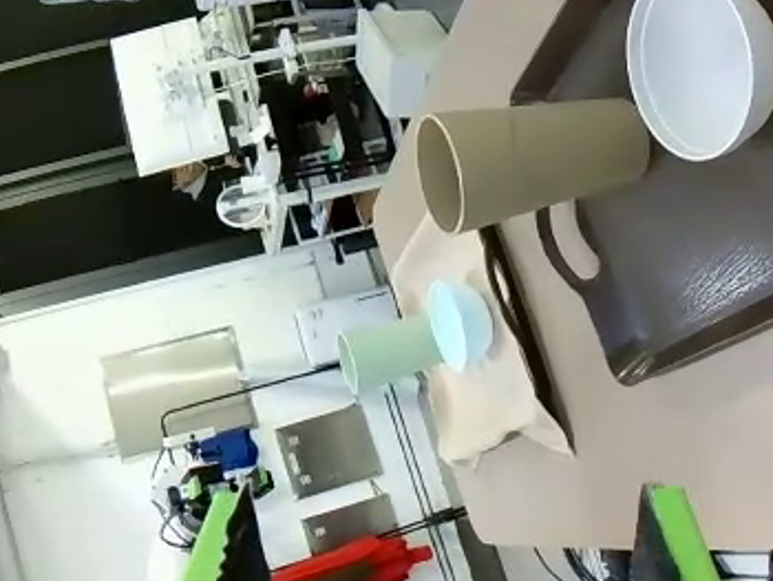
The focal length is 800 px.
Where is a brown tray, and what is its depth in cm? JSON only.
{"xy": [718, 250], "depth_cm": 53.8}
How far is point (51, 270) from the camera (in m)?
4.348
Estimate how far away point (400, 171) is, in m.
1.172
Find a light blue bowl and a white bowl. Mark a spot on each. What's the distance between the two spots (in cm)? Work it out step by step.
Light blue bowl: pixel (462, 328), depth ≈ 91.7 cm
White bowl: pixel (703, 43), depth ≈ 49.1 cm
Difference in the image plane ≈ 25.1 cm
Depth difference = 91.7 - 49.1 = 42.6 cm
Total distance = √(difference in the image plane² + depth difference²) = √(25.1² + 42.6²) = 49.4 cm
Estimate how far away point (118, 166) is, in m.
4.443
